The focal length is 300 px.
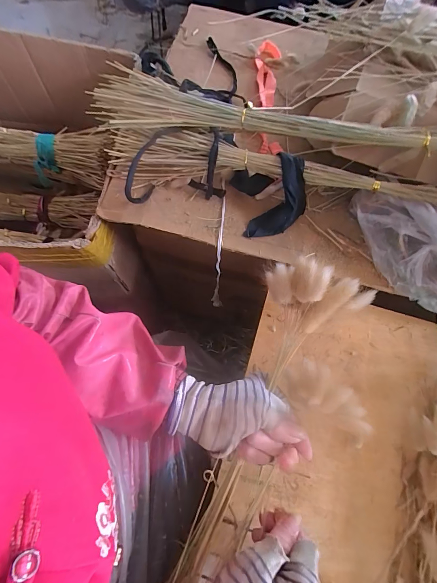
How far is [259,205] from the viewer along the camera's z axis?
16.78 inches

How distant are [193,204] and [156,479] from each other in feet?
1.148

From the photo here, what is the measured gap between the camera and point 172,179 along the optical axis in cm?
41.5

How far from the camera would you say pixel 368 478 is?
33.9 centimetres

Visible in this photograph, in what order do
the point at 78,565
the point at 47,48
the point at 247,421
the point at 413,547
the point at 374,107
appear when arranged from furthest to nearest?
the point at 47,48
the point at 374,107
the point at 413,547
the point at 247,421
the point at 78,565

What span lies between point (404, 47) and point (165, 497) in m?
0.616

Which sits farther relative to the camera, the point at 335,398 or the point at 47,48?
the point at 47,48

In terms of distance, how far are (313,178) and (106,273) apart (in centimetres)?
33.6

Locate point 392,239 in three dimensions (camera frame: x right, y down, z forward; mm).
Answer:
(223, -66, 383)

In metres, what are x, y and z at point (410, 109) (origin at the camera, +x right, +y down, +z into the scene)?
(0.225, -0.212, 0.351)

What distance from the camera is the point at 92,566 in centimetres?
16.5

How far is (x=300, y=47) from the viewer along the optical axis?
52.4 centimetres

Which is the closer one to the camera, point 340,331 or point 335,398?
point 335,398

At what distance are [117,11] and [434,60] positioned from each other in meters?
1.334

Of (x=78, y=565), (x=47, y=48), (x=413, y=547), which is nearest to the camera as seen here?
(x=78, y=565)

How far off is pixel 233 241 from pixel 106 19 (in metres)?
1.462

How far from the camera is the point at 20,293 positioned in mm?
270

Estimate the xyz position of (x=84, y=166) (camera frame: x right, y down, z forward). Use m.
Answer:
(-0.239, -0.223, 0.542)

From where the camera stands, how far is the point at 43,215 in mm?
635

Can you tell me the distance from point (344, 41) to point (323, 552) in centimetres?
61.0

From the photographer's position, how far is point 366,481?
0.337 m

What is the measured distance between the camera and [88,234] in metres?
0.415

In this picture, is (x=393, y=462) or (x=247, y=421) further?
(x=393, y=462)
